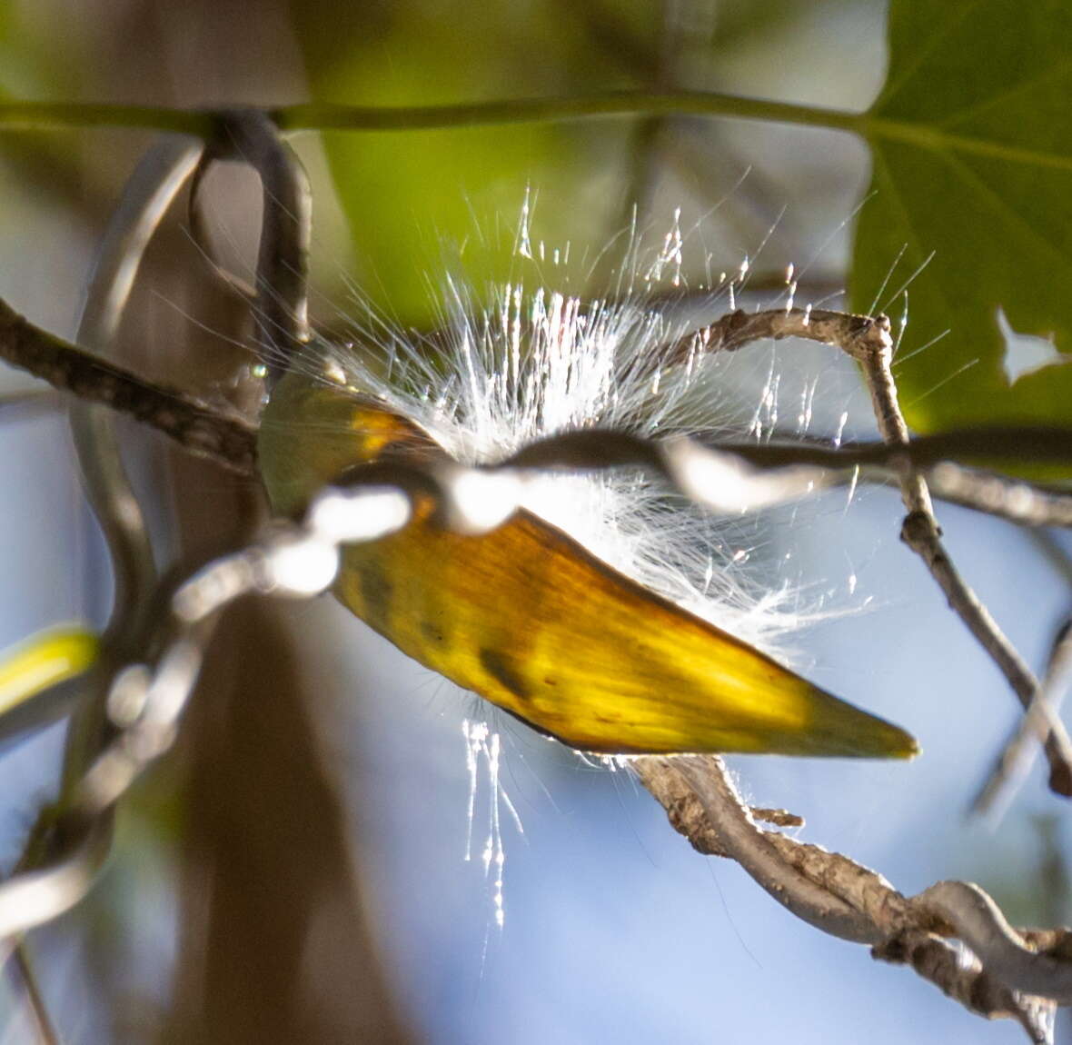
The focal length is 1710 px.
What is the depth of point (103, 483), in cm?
23.4
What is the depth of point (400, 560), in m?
0.177
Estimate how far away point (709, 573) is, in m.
0.237
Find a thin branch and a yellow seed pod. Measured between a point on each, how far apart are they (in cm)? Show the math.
Thin branch: at (871, 902), depth ≈ 16.7 cm
Yellow seed pod: at (548, 614), depth ≈ 17.2 cm
Gap across the image ≈ 4.2 cm
Depth gap = 17.2 − 16.7 = 0.5 cm
Straight-line distance = √(gap across the image² + depth gap²) = √(4.2² + 0.5²) = 4.2 cm
